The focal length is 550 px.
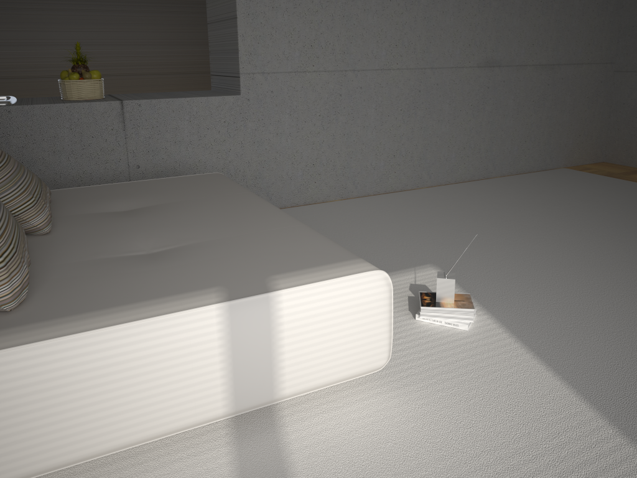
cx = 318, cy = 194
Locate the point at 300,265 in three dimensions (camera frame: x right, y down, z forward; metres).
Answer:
(-0.07, 0.28, 2.16)

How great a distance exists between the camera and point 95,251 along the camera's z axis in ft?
7.73

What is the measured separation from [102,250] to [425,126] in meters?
3.78

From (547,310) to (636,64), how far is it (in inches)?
183

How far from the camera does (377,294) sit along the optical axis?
209 centimetres

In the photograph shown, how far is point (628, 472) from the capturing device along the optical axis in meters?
1.77

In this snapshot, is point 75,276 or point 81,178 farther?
point 81,178

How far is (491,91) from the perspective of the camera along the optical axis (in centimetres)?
573

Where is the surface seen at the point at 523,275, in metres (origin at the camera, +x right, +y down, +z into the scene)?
(1.25, 0.49, 3.35)

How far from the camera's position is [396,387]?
2.24 meters

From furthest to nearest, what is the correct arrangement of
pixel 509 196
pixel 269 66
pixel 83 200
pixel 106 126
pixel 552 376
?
pixel 509 196 → pixel 269 66 → pixel 106 126 → pixel 83 200 → pixel 552 376

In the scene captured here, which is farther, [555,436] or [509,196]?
[509,196]

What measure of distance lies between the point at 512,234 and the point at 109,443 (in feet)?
10.6

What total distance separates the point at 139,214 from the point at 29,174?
58cm

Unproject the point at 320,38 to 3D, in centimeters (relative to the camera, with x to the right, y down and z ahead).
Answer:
(1, -135, 475)

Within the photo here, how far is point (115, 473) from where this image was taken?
180 cm

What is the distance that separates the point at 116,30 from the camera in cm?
775

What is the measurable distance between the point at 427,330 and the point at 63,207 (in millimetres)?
2078

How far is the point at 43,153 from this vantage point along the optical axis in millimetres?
3966

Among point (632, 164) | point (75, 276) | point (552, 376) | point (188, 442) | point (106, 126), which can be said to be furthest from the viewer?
point (632, 164)

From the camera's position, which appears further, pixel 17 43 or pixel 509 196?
pixel 17 43

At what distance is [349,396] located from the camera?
7.19 feet

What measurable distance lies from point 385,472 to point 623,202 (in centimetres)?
412
